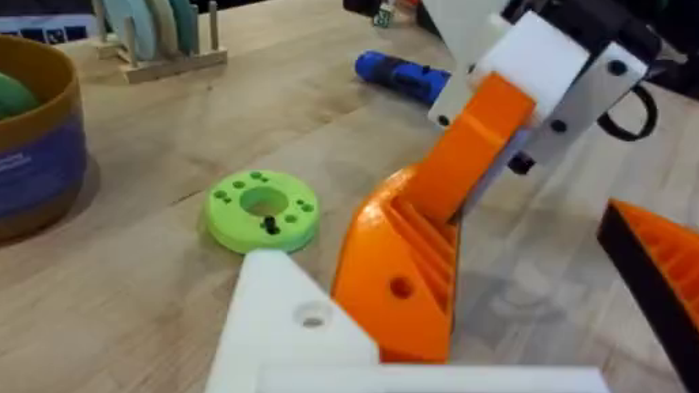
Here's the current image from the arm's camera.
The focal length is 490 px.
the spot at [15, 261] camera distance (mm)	345
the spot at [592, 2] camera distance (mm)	198
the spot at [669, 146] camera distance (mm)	641
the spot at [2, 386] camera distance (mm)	279
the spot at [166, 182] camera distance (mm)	430
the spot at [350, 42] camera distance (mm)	746
